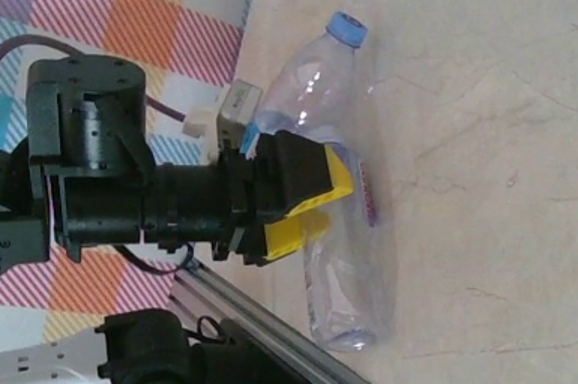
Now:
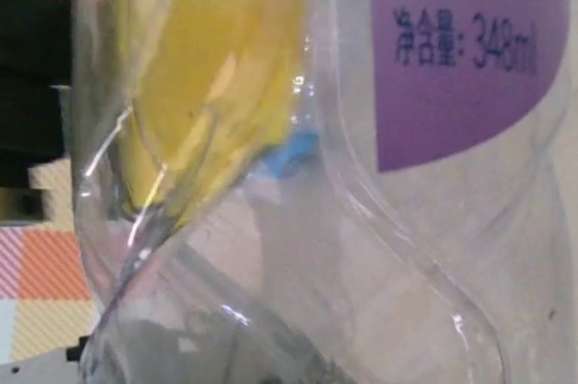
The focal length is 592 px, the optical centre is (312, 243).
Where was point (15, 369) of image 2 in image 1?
[54, 344]
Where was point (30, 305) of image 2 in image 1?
[56, 315]
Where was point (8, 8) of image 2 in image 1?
moved
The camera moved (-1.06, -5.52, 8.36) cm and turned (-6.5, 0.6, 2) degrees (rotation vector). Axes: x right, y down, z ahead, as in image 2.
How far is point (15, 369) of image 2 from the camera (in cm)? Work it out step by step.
In image 1: (54, 344)
Lens distortion: small
With the camera's turn undone = (54, 344) rotated by (6.5, -0.6, -2) degrees = (53, 285)
Shift in y = 285 − 369 = -84 px
Pixels from centre = 285 − 243 = 42 px
Depth = (focal length × move down − pixels from centre × move ahead) / shift = (592 × (-5.52) − 42 × 8.36) / (-84) = (-3267.84 − 351.12) / (-84) = -3618.96 / (-84) = 43.1 cm
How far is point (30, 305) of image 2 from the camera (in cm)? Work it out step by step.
In image 1: (56, 315)
Lens distortion: small
With the camera's turn undone = (56, 315) rotated by (6.5, -0.6, -2) degrees = (52, 257)
Shift in y = 257 − 305 = -48 px
Pixels from centre = 257 − 243 = 14 px
Depth = (focal length × move down − pixels from centre × move ahead) / shift = (592 × (-5.52) − 14 × 8.36) / (-48) = (-3267.84 − 117.04) / (-48) = -3384.88 / (-48) = 70.5 cm
